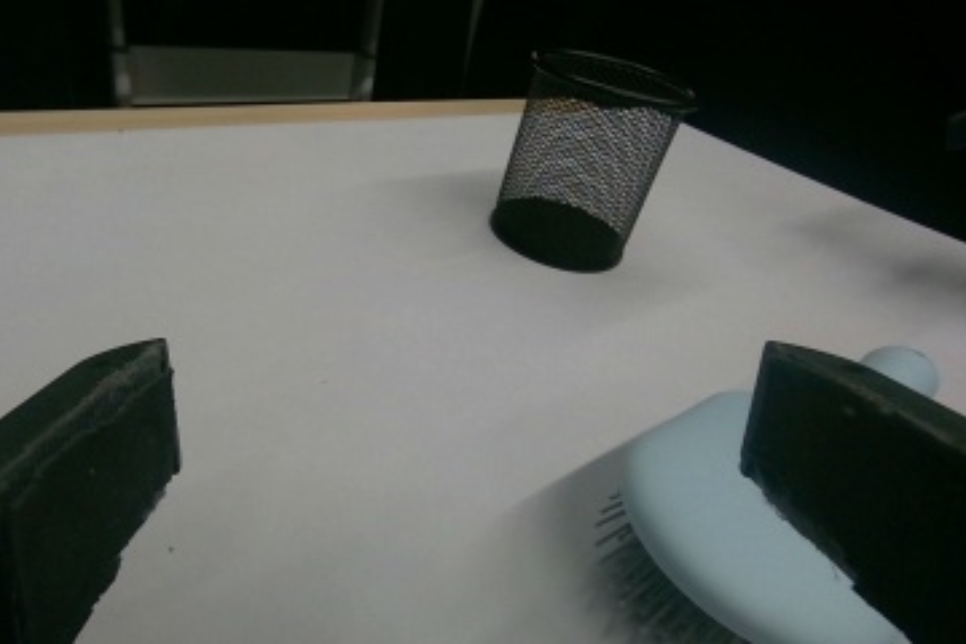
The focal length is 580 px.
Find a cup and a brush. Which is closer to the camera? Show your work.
Cup: at (607, 105), depth ≈ 27.8 cm
Brush: at (723, 578), depth ≈ 13.5 cm
Compare the depths: 13.5 < 27.8
Closer: brush
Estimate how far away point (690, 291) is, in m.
0.343
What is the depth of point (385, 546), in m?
0.174
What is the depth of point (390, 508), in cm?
18.4
